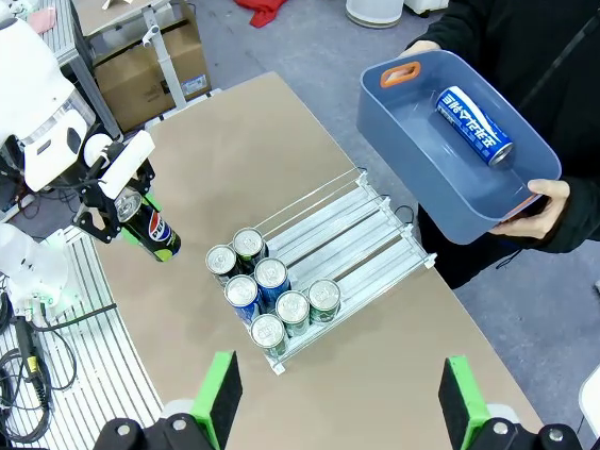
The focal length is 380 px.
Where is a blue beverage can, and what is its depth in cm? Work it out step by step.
Pixel: (240, 288)
Edges: (233, 306), (258, 290)
Span in pixels = sqrt((258 - 233)^2 + (306 - 290)^2) = 30 px
True span ≈ 4.6 cm
Depth = focal length * true span / span in pixels = 380 * 4.6 / 30 = 58.3 cm
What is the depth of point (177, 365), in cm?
66.4
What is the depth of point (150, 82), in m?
1.704
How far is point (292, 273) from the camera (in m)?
0.735
